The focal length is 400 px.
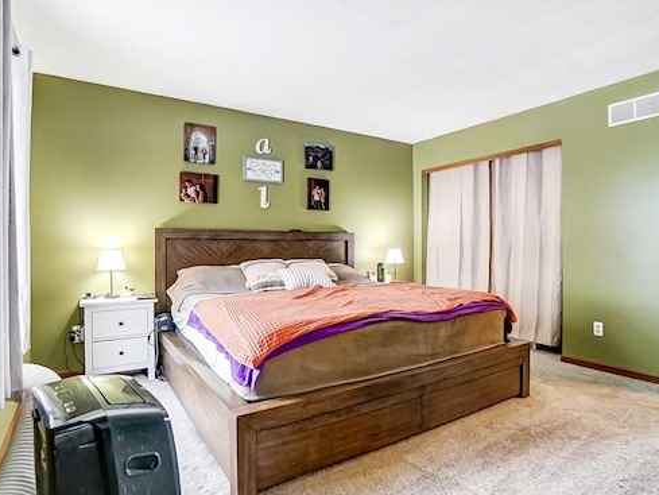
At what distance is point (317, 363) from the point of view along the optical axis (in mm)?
1965

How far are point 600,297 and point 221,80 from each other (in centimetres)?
373

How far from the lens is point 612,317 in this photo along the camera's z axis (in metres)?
3.30

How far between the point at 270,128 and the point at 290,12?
200 cm

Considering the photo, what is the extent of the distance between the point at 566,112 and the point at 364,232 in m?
2.47

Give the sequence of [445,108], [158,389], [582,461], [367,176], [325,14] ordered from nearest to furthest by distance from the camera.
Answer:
[582,461] < [325,14] < [158,389] < [445,108] < [367,176]

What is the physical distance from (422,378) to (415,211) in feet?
11.2

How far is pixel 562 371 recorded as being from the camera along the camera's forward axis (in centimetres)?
336

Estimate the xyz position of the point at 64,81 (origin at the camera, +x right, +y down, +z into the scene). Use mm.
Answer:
(-2138, -1343, 3314)

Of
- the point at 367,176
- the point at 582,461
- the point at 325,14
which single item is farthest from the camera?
the point at 367,176

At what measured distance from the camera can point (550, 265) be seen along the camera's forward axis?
157 inches

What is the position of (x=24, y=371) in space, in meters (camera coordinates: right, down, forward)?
(-1.68, 0.69, 2.30)

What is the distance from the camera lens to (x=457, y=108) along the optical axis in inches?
155

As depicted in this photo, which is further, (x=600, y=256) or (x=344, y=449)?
(x=600, y=256)

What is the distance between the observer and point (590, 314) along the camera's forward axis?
3.46 m

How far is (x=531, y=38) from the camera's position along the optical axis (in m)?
2.56

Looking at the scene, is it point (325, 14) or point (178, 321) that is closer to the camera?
point (325, 14)

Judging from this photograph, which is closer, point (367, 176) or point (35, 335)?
point (35, 335)

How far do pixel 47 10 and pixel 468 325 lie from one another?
313cm

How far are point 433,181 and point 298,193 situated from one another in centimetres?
192

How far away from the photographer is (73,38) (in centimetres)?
266

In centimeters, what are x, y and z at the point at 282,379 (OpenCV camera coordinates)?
(-21, 61, 187)

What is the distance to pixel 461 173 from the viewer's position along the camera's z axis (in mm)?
4827
